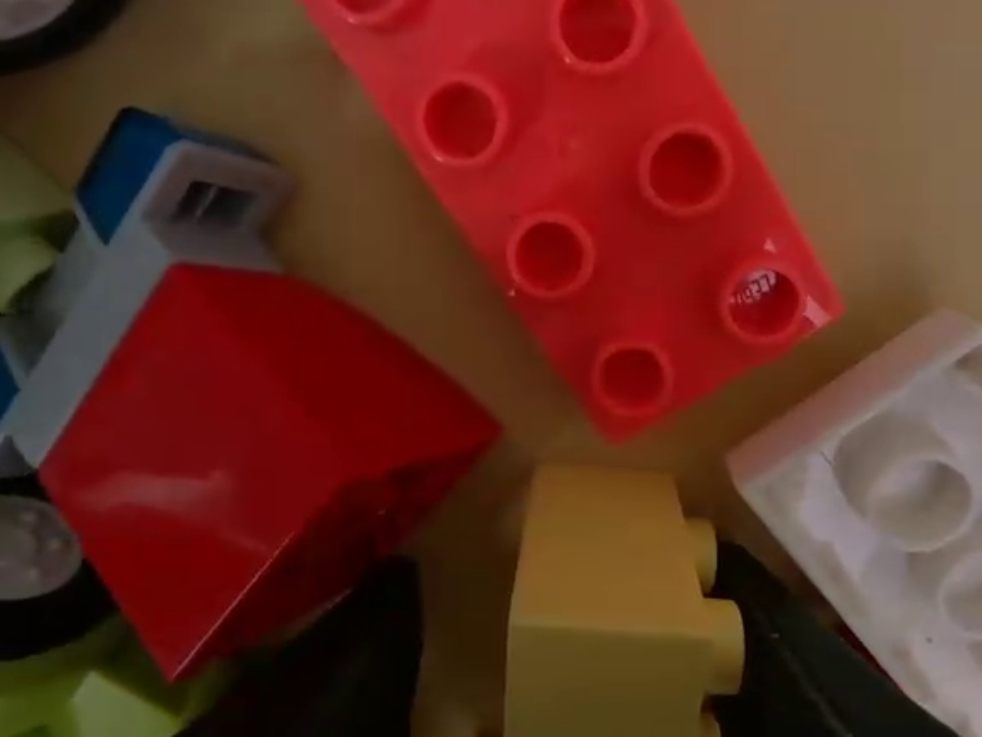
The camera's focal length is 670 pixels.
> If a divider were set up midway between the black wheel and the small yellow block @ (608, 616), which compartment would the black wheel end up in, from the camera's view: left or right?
Left
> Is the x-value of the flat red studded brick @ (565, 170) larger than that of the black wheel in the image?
Yes
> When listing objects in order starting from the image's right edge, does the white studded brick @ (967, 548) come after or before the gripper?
Before
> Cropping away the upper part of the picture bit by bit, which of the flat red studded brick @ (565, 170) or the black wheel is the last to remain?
The black wheel
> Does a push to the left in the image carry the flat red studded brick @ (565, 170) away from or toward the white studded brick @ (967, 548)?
Away from
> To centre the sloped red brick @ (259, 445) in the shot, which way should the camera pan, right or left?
Left
